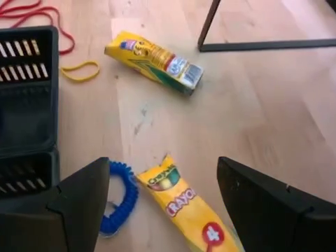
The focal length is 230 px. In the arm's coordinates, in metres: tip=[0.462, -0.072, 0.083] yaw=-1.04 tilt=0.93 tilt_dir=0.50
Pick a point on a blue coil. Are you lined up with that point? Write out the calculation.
Blue coil: pixel (119, 196)
Spot straight below the gripper: (152, 196)
Error right in the picture ≈ -0.024 m
Error up in the picture ≈ 0.006 m
Picture right, in the arm's axes = (cos(yaw), sin(yaw)) = (cos(-1.04), sin(-1.04)) = (0.506, -0.862)
Picture up, in the arm's axes = (-sin(yaw), cos(yaw)) = (0.862, 0.506)
Move = error right · picture right + error up · picture up = -0.024 · (0.506, -0.862) + 0.006 · (0.862, 0.506) = (-0.007, 0.024) m
Target = tip + move = (0.462, -0.072) + (-0.007, 0.024) = (0.455, -0.048) m
Distance to move = √((-0.007)² + 0.024²) = 0.025 m
Lined up (within 0.02 m)? 0.025 ≥ 0.02, so no
